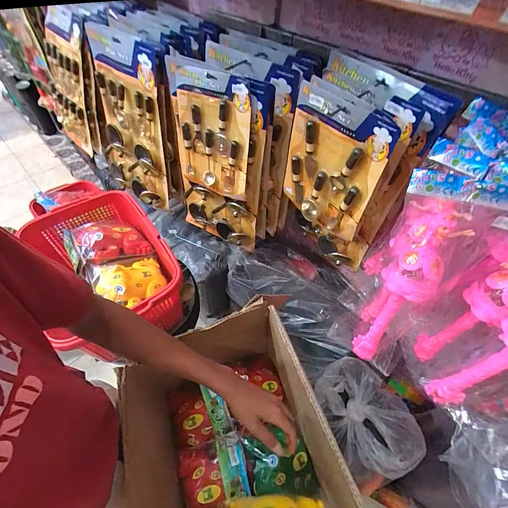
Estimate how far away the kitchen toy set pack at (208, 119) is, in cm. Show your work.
Opposite edges: (202, 62), (221, 195)
Physical size: about 33.0 cm
Size in pixels = sqrt((221 - 202)^2 + (195 - 62)^2) = 134 px
Focal length: about 270 px
Distance = focal length * physical size / size in pixels = 270 * 33.0 / 134 = 66.5 cm
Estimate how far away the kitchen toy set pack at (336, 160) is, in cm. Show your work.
Opposite edges: (362, 101), (303, 218)
Physical size: about 26.3 cm
Size in pixels = sqrt((362 - 303)^2 + (218 - 101)^2) = 131 px
Distance = focal length * physical size / size in pixels = 270 * 26.3 / 131 = 54.2 cm
